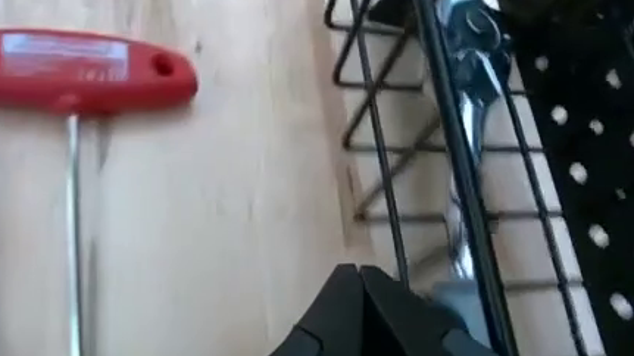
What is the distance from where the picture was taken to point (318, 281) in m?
0.157

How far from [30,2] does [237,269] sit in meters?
0.114

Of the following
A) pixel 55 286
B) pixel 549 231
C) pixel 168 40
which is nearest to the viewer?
pixel 55 286

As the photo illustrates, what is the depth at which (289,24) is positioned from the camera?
20.0cm

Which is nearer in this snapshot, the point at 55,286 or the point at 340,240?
the point at 55,286

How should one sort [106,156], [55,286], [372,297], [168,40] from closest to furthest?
[372,297] < [55,286] < [106,156] < [168,40]

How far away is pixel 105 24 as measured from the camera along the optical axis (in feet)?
0.553

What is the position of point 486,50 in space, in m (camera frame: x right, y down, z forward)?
(0.073, -0.055, 0.208)

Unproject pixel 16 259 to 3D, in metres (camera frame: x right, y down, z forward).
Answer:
(-0.082, 0.022, 0.128)

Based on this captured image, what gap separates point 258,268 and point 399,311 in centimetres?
8.0

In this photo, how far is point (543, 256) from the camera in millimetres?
198

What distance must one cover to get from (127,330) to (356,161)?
0.100m

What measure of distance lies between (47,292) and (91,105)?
2.34 inches

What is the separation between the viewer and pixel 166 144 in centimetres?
15.8

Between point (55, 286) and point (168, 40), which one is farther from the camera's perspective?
point (168, 40)

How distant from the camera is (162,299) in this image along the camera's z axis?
0.450 ft

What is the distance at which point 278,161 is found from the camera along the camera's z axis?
0.171 metres

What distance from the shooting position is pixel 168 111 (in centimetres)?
16.4

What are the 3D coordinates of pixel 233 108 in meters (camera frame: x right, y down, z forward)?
(-0.030, -0.025, 0.173)

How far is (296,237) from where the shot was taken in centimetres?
16.1

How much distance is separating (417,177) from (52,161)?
12.9cm

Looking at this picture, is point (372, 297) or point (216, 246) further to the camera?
point (216, 246)

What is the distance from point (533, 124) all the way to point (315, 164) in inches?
4.53
